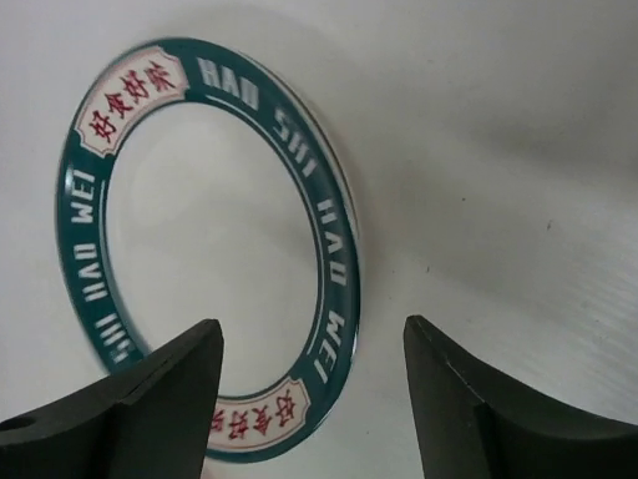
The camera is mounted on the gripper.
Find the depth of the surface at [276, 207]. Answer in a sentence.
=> Looking through the camera, the surface at [276, 207] is about 0.211m away.
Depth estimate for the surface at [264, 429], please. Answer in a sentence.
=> The photo places the surface at [264, 429] at a depth of 0.212m.
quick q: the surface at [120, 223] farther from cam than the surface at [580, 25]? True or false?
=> true
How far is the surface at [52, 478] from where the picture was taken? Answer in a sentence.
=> Looking through the camera, the surface at [52, 478] is about 0.060m away.
